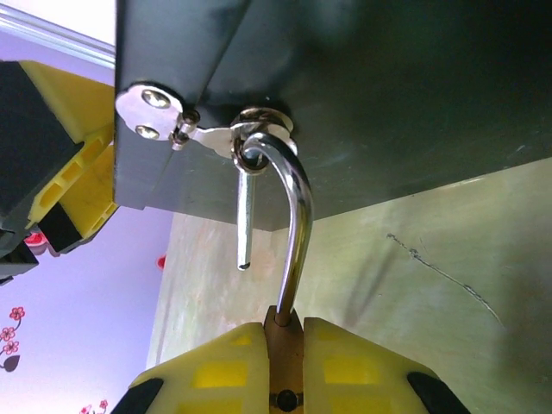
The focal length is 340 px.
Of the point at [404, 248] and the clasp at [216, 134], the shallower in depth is the clasp at [216, 134].
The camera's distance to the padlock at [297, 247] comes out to 8 centimetres.
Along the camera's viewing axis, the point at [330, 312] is 13 centimetres out.
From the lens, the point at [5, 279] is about 17 centimetres away.
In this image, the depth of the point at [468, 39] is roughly 5 centimetres.
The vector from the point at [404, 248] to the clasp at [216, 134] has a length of 7 centimetres.
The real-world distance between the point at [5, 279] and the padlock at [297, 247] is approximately 17 centimetres.
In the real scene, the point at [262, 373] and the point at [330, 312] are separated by 7 centimetres, point to point.
